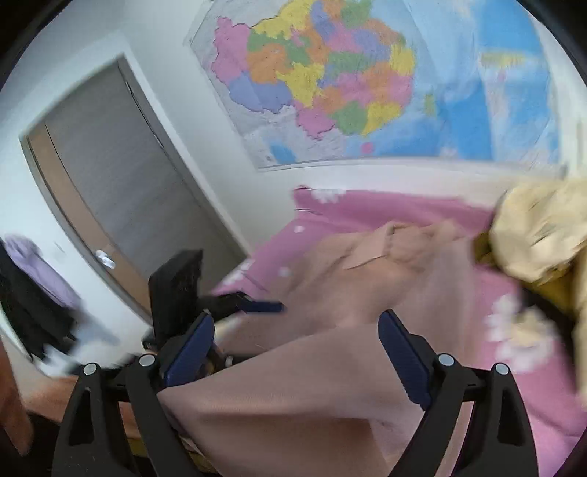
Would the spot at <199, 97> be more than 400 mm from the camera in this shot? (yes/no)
Yes.

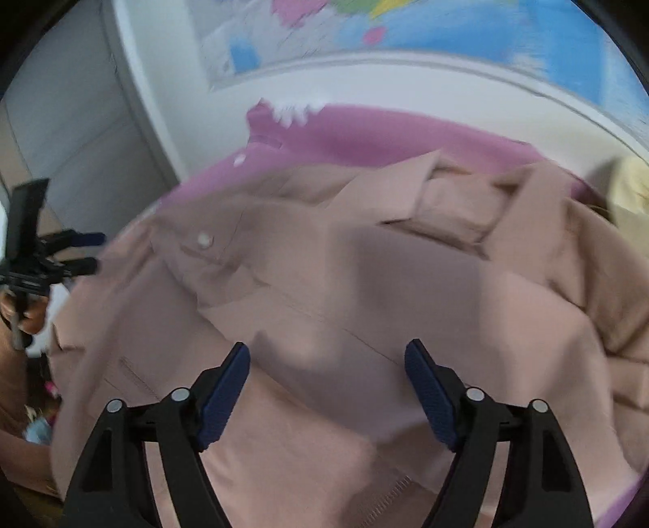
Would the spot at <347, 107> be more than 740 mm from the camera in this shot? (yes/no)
No.

